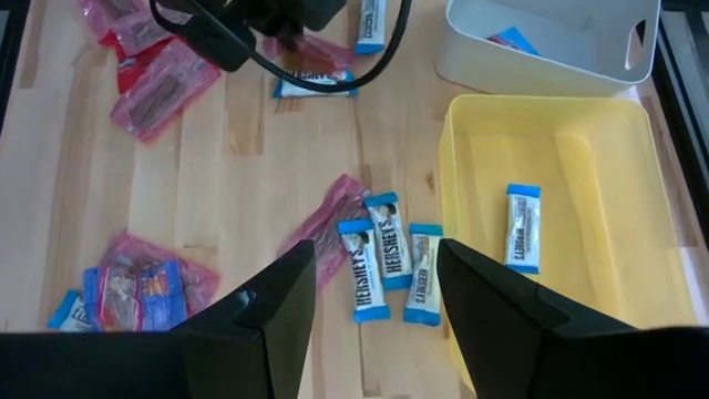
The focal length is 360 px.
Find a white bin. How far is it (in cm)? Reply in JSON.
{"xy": [579, 31], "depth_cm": 42.3}
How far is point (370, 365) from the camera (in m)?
0.33
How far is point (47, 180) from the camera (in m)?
0.36
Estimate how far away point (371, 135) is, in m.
0.39
